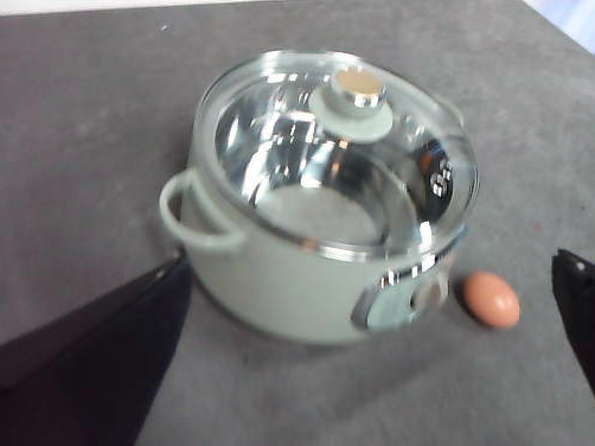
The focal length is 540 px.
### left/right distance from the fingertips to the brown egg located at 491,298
112 millimeters to the right.

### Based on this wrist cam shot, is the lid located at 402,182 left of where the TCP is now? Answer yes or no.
No.

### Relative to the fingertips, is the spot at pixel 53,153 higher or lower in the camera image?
Higher.

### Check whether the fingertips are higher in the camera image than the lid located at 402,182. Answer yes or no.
No.

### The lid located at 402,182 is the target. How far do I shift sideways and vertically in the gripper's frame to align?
31 millimeters to the right; 139 millimeters down.

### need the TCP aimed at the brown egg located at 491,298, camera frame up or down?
Down.

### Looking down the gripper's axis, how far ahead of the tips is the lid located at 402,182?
391 millimeters.

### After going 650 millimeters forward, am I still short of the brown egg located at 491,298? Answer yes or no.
No.

